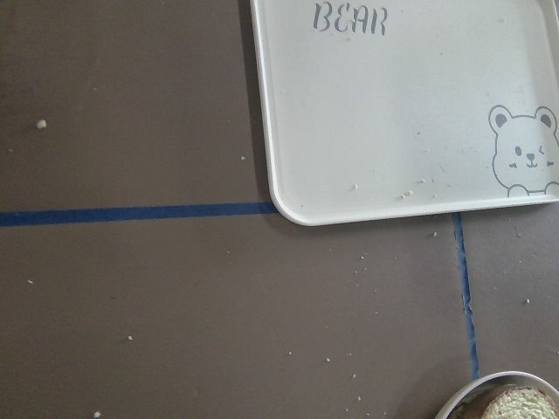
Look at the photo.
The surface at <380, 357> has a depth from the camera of 35.2 centimetres.
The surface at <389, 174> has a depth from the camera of 37.7 centimetres.
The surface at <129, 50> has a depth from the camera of 31.2 centimetres.
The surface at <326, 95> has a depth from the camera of 36.3 centimetres.
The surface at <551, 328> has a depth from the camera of 42.5 centimetres.
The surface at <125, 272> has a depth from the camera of 29.1 centimetres.
